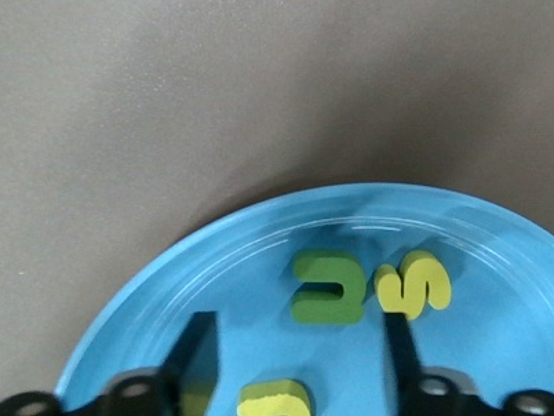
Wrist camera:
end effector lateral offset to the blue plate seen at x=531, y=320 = right 0.079 metres
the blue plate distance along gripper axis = 0.020 metres
